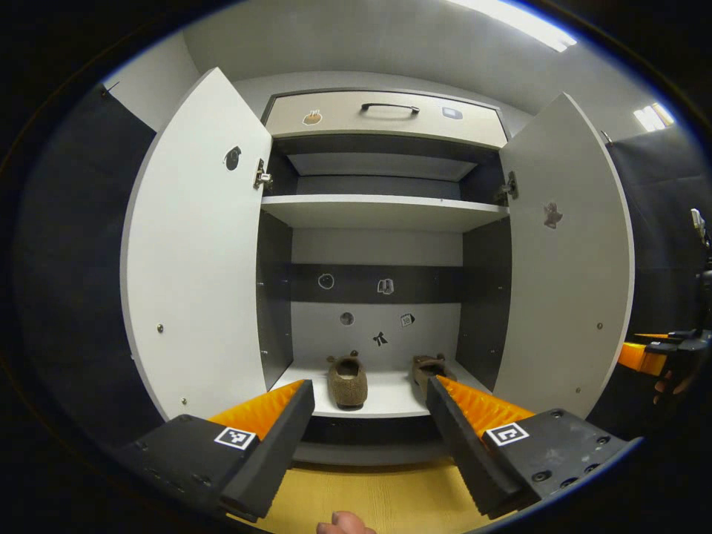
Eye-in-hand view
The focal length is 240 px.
### Please give distance of the surface at (183, 317) from the surface at (291, 331).
a: 251 millimeters b: 137 millimeters c: 75 millimeters d: 460 millimeters
d

### Depth reading at the surface at (515, 265)?
a: 366 millimeters b: 230 millimeters
a

### What is the depth value of the surface at (291, 331)?
a: 633 millimeters b: 301 millimeters c: 143 millimeters
a

